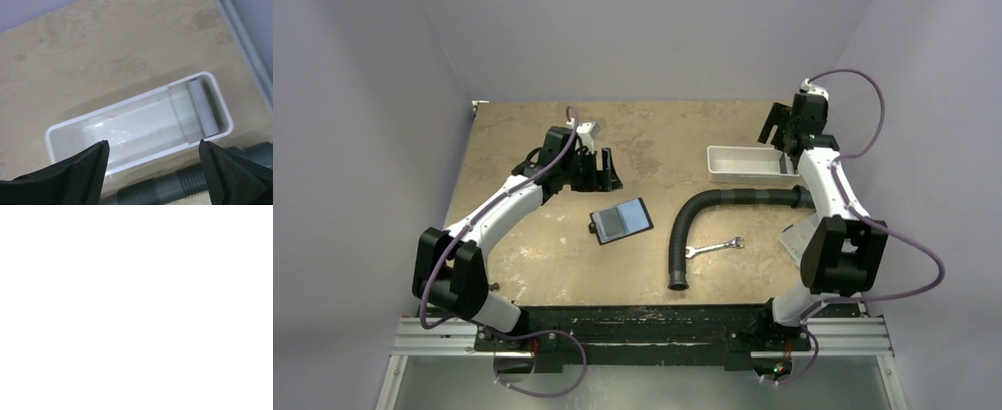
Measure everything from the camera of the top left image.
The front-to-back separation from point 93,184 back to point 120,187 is 20.9 cm.
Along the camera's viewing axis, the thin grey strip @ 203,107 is 26.0 cm out.
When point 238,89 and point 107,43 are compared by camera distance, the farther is point 107,43.
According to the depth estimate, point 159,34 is 35.9 cm from the camera.
